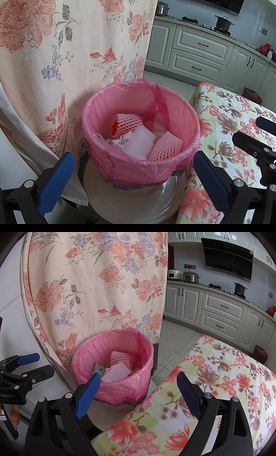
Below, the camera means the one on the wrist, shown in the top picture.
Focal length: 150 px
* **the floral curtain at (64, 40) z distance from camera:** 216 mm.
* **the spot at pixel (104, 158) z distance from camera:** 217 mm.
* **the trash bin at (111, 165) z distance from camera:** 219 mm.
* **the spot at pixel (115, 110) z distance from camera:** 390 mm.
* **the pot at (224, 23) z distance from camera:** 1349 mm.
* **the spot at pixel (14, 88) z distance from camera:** 142 mm.
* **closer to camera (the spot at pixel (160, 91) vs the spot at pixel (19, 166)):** The spot at pixel (19, 166).
